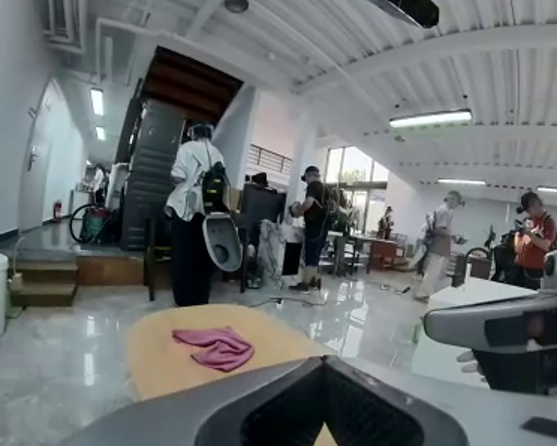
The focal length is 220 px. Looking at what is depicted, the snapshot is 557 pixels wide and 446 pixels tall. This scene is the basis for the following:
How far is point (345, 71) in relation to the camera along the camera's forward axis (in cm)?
246.2

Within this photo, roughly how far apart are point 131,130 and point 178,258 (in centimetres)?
271.6

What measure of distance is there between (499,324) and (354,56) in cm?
304.4

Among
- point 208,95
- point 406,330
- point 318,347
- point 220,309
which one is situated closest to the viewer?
point 318,347

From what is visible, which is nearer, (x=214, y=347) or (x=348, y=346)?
(x=214, y=347)

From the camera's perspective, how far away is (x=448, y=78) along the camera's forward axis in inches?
80.19

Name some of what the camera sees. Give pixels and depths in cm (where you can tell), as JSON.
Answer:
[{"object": "round wooden table", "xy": [150, 365], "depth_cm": 43.6}, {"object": "crumpled pink cloth", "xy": [216, 349], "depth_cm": 52.3}, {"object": "glossy floor", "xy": [29, 379]}]

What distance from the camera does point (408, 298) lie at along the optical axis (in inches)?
107.27

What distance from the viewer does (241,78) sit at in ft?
9.100

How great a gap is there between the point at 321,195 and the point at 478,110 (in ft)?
8.678

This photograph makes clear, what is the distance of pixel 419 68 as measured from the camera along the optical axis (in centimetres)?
208.7

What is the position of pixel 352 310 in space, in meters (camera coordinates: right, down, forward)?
(0.765, 0.921, 2.167)

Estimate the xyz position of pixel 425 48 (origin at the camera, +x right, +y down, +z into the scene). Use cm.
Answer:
(134.1, -177.0, 165.5)

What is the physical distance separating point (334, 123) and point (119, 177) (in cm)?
338.8

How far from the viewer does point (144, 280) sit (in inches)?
84.96

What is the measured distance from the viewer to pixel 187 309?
78.5 centimetres

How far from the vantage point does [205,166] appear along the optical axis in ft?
5.755
